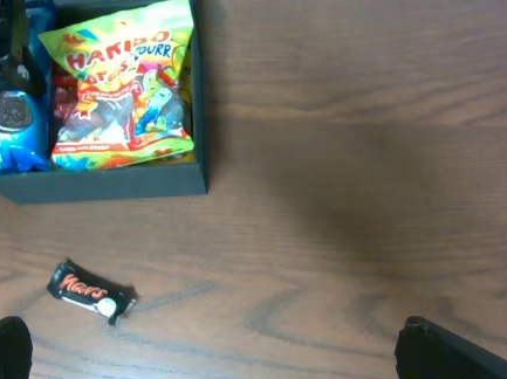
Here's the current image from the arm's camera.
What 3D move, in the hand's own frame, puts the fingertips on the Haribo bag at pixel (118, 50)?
left: 3.4 inches / up: 2.3 inches / forward: 12.1 inches
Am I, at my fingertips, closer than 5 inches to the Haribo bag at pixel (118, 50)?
no
